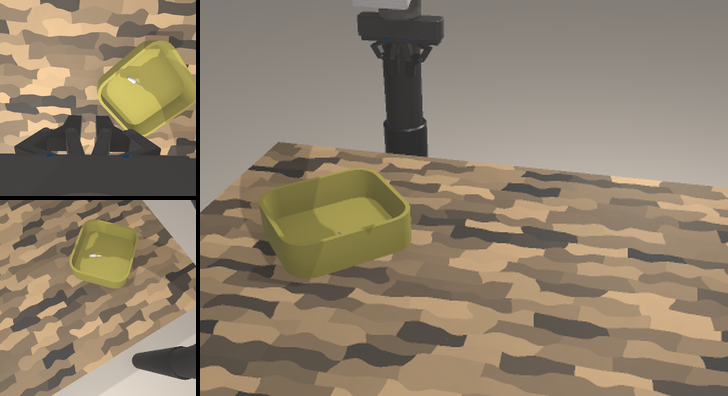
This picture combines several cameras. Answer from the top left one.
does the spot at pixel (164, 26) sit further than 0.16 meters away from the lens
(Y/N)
Y

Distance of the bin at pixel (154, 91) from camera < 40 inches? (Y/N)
Y

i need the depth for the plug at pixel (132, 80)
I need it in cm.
40.2 centimeters

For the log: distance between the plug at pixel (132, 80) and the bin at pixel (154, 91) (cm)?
7.4 centimeters

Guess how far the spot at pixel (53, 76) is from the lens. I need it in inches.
15.7 inches

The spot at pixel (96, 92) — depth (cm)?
42.2 centimeters

